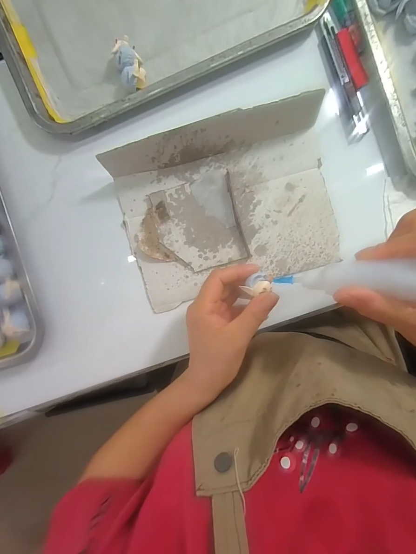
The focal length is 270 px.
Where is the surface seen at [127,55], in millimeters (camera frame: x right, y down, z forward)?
(-88, -243, 291)

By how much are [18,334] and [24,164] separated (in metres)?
0.198

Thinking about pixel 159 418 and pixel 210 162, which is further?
pixel 210 162

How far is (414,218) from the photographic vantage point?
18.9 cm

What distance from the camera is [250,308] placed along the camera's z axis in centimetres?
24.3

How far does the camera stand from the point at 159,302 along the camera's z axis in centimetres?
31.7

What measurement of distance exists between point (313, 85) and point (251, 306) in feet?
0.865

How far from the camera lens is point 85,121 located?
11.58 inches

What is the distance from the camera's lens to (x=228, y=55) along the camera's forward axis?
286 millimetres

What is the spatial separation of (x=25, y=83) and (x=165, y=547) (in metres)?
0.449

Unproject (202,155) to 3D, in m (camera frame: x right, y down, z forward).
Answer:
(-0.007, -0.137, 0.300)

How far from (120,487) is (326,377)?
21.9 centimetres

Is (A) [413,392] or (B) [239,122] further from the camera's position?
(B) [239,122]

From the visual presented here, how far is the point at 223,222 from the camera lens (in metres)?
0.307

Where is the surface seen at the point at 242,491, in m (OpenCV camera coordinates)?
(0.024, 0.147, 0.182)

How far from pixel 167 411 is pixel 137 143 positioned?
10.74 inches

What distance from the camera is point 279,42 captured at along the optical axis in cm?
28.7

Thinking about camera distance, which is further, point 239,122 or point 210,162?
point 210,162

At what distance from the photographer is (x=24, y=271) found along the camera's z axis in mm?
309

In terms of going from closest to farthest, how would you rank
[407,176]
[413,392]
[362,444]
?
[362,444] → [413,392] → [407,176]

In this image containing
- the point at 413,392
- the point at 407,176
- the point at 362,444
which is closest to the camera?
the point at 362,444

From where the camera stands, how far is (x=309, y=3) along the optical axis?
28.9 centimetres

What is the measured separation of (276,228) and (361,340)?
0.214 meters
